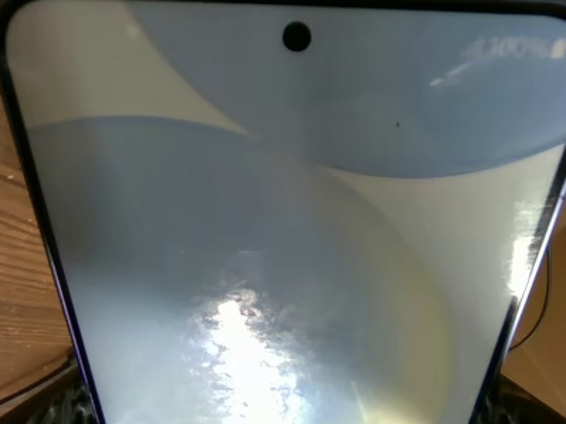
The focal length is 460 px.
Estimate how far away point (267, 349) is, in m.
0.082
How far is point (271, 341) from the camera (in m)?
0.081
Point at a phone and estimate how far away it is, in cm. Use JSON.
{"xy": [298, 143], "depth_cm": 6.3}
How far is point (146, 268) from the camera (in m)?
0.074
